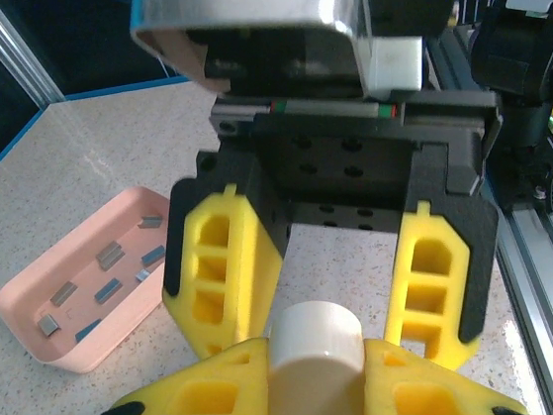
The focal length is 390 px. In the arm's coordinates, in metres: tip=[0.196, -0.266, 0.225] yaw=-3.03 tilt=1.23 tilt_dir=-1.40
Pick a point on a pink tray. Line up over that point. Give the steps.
Pink tray: at (24, 300)
Where the gripper would land: (315, 364)
Gap right in the picture ≈ -0.333 m
Gap up in the picture ≈ 0.163 m
Picture right, in the arm's axes = (cos(yaw), sin(yaw)) = (cos(-3.03), sin(-3.03)) = (-0.994, -0.111)
Picture up, in the arm's axes = (-sin(yaw), cos(yaw)) = (0.111, -0.994)
Move = gap right × picture right + gap up × picture up = -0.333 × (-0.994, -0.111) + 0.163 × (0.111, -0.994) = (0.349, -0.125) m
Target = tip + move = (0.196, -0.266) + (0.349, -0.125) = (0.545, -0.391) m
Length of the move = √(0.349² + (-0.125)²) = 0.371 m
Lined up to begin with (within 0.02 m)? 0.371 ≥ 0.02, so no
